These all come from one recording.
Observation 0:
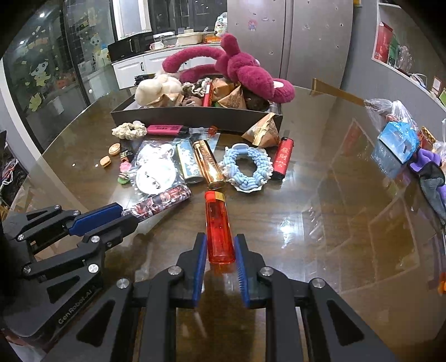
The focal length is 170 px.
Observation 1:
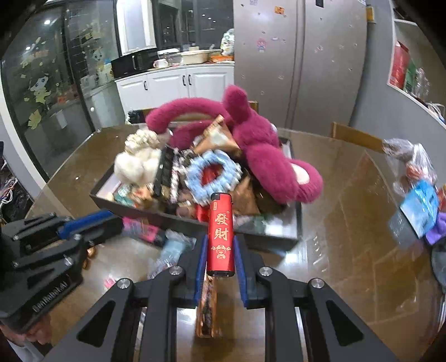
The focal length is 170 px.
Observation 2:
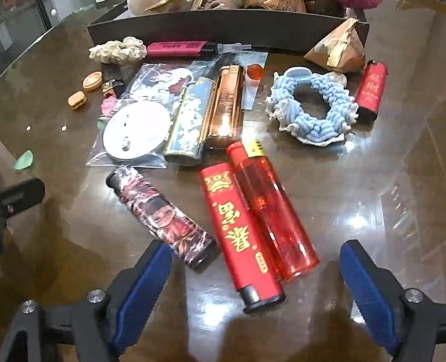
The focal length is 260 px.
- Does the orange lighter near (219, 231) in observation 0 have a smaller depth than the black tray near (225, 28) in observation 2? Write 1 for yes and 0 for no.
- 1
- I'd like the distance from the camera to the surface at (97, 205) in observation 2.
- 157 mm
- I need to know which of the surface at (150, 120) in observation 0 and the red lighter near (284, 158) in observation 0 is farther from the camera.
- the surface at (150, 120) in observation 0
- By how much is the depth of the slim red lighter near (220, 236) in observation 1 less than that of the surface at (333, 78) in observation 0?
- 742 mm
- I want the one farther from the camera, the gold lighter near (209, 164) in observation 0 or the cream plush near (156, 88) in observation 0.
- the cream plush
